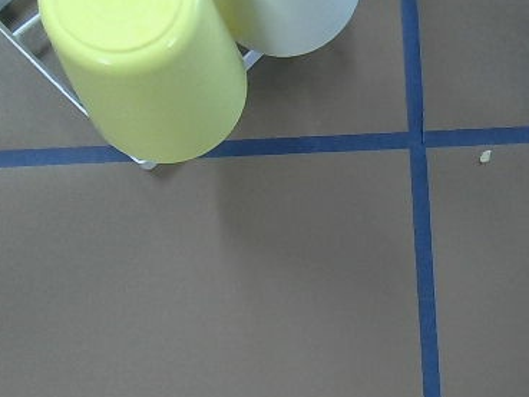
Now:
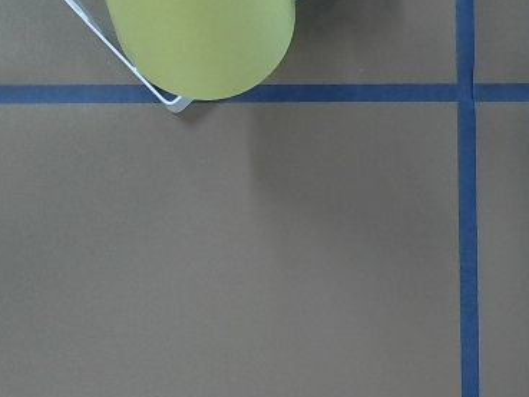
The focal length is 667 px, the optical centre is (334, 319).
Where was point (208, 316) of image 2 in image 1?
[184, 357]
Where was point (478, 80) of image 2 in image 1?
[427, 128]
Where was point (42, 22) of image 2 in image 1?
[22, 91]
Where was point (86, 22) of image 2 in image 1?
[62, 91]
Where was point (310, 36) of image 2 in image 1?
[270, 94]
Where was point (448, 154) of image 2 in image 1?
[402, 197]
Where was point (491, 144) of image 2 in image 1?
[442, 186]
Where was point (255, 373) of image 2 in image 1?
out of view
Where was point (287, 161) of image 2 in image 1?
[253, 210]
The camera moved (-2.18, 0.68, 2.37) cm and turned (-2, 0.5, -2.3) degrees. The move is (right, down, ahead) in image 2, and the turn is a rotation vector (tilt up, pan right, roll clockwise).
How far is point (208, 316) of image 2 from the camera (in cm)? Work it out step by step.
Same point in image 1: (184, 357)
Lens distortion: small
Without the rotation = (184, 357) rotated by (2, -0.5, 2.3) degrees = (177, 328)
Parallax in x = 177 - 208 = -31 px
Pixels from centre = 177 - 334 = -157 px
Depth = (focal length * move right - pixels from centre * move ahead) / parallax = (667 * (-2.18) - (-157) * 2.37) / (-31) = (-1454.06 - (-372.09)) / (-31) = -1081.97 / (-31) = 34.9 cm
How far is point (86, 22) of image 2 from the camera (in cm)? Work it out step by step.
Same point in image 1: (62, 91)
Lens distortion: small
Without the rotation = (62, 91) rotated by (2, -0.5, 2.3) degrees = (62, 53)
Parallax in y = 53 - 22 = 31 px
Pixels from centre = 53 - 319 = -266 px
Depth = (focal length * move down - pixels from centre * move ahead) / parallax = (667 * 0.68 - (-266) * 2.37) / 31 = (453.56 - (-630.42)) / 31 = 1083.98 / 31 = 35.0 cm
